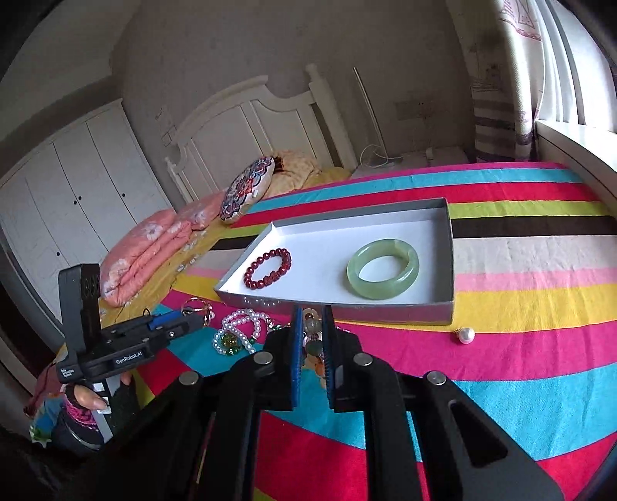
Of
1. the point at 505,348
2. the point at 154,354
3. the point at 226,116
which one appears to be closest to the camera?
the point at 505,348

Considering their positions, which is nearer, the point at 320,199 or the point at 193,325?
the point at 193,325

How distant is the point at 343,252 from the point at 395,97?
950 millimetres

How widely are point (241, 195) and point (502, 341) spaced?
3.349ft

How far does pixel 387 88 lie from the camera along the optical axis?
0.834 m

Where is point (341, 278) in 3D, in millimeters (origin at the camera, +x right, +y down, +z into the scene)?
(36, 27, 276)

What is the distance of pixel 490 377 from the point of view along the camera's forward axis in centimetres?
11.9

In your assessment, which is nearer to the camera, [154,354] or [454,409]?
[454,409]

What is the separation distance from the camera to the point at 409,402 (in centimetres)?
6.0

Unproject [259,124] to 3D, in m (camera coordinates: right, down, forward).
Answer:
(-0.288, -0.740, 1.182)

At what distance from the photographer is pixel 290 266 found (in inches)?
13.12

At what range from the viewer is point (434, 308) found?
0.165 m

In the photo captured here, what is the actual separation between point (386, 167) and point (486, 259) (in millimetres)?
823

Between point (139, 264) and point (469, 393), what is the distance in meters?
1.430

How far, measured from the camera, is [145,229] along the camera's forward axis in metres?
1.148

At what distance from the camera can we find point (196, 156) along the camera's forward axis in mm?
1536

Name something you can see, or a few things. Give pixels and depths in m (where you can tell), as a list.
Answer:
- box [347,308]: 0.209 m
- multicoloured bead bracelet [313,349]
- round patterned cushion [247,189]: 0.967 m
- single pearl earring [466,335]: 0.148 m

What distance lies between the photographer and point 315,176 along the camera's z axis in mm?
1133
